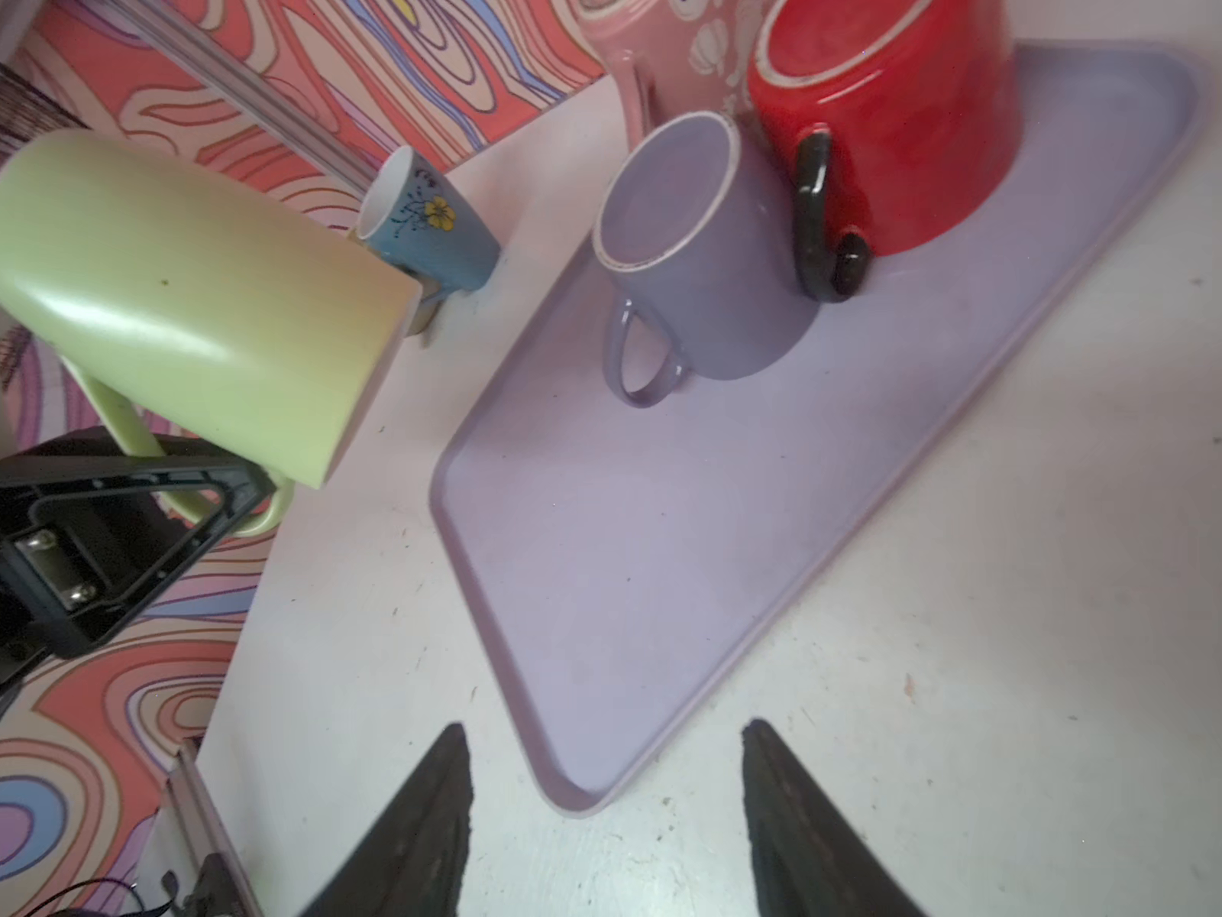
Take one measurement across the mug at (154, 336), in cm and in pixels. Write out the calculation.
Physical span ≈ 9.3 cm
Opposite edges: (100, 419), (254, 189)
Apparent span = √((254 - 100)² + (419 - 189)²) = 277 px
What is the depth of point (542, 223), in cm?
45.1
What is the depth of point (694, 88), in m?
0.250
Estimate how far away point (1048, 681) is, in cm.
16.1
